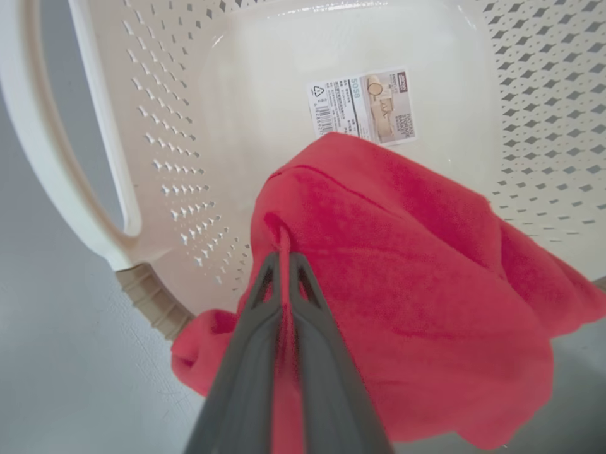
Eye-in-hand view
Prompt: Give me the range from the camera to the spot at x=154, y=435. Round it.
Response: Somewhere near 27 cm.

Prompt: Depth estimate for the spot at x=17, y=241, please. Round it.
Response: Roughly 22 cm from the viewpoint.

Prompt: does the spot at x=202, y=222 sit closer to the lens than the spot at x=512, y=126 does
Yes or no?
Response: yes

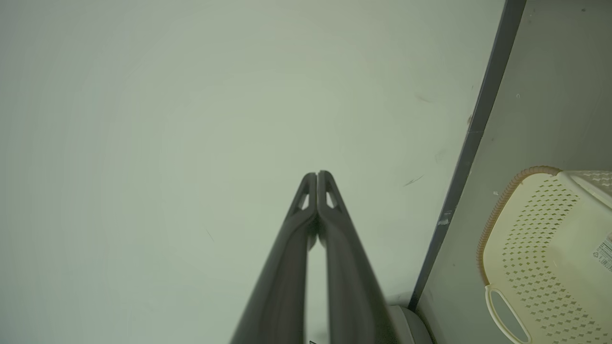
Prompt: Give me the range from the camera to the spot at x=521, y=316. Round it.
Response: Somewhere near 40 cm.

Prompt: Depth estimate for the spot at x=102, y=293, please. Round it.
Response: Roughly 83 cm from the viewpoint.

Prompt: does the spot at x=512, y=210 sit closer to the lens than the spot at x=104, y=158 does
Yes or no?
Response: yes

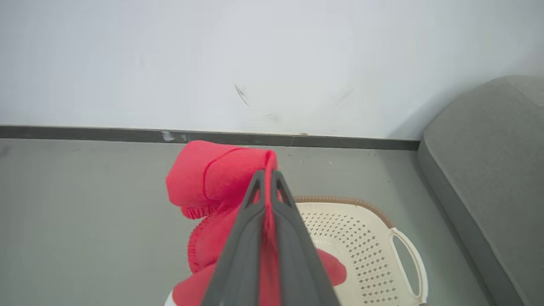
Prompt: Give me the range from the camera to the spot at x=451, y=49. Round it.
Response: Somewhere near 42 cm.

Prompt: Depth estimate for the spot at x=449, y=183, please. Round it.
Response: Roughly 49 cm from the viewpoint.

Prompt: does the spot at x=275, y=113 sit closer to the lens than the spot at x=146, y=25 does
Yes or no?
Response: no

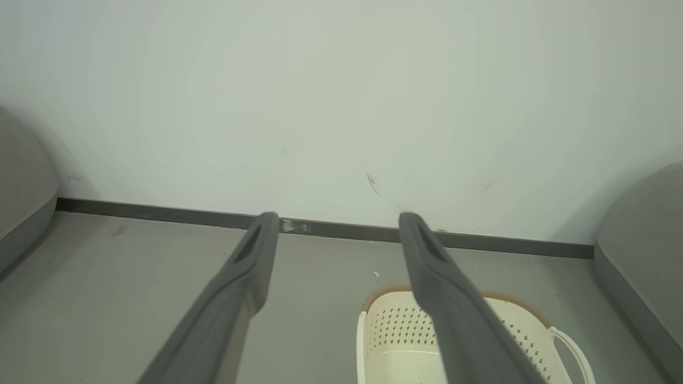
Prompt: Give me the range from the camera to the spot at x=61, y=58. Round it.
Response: Somewhere near 57 cm.

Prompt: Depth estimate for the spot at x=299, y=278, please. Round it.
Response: Roughly 67 cm from the viewpoint.

